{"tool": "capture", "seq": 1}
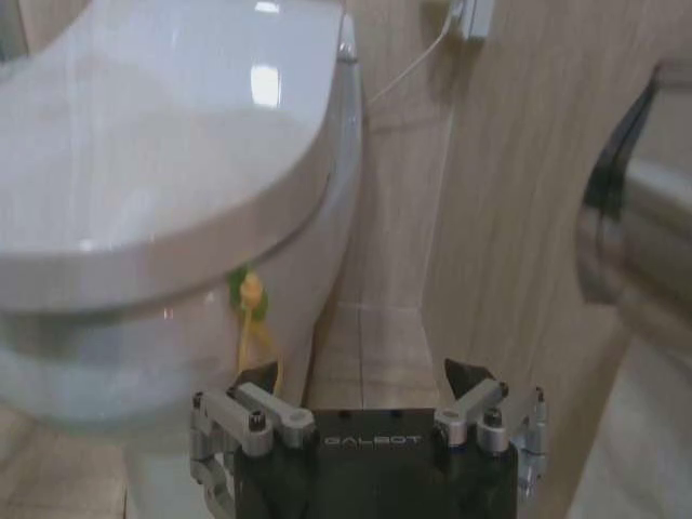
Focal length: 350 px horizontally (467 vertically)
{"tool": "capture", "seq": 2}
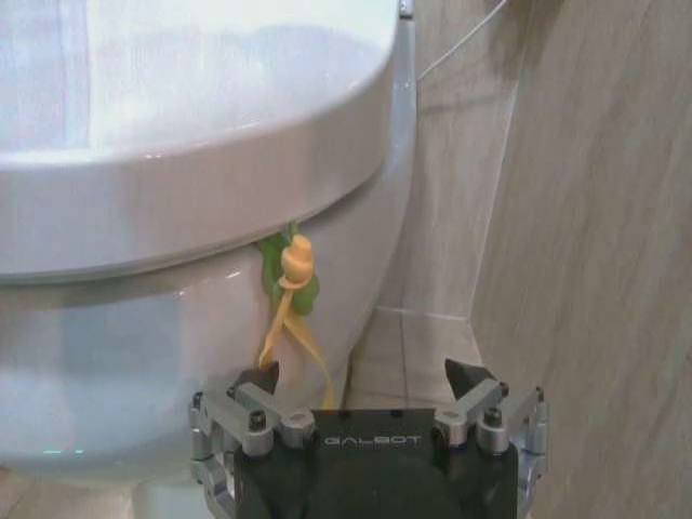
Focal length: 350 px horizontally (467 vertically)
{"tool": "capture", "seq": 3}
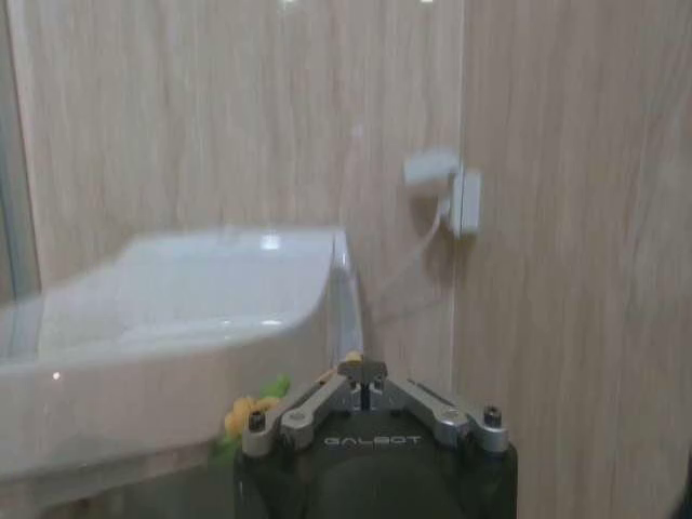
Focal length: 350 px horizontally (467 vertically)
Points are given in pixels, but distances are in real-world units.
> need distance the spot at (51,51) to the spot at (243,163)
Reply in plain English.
Looks like 43.7 cm.
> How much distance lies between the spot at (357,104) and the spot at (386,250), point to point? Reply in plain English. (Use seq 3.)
Around 24.7 cm.
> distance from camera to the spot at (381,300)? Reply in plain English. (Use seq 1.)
Roughly 97.9 cm from the viewpoint.
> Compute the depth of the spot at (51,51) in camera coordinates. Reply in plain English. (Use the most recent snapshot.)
74.1 cm or so.
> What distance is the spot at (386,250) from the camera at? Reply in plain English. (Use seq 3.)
78.9 cm or so.
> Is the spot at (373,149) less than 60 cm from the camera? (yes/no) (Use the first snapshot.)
no
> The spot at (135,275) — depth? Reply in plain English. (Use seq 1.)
It's 18.0 cm away.
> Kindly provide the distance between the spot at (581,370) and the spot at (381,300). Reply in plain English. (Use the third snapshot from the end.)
Close to 58.9 cm.
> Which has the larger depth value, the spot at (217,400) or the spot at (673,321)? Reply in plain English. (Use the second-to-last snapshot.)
the spot at (673,321)
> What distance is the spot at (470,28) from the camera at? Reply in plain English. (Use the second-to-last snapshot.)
It's 70.5 cm away.
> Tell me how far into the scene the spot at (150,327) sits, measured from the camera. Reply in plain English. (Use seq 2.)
About 16.3 cm.
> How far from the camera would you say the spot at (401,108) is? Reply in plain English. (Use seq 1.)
Looks like 84.4 cm.
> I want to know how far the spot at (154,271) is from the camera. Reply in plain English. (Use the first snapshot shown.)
Somewhere near 18.5 cm.
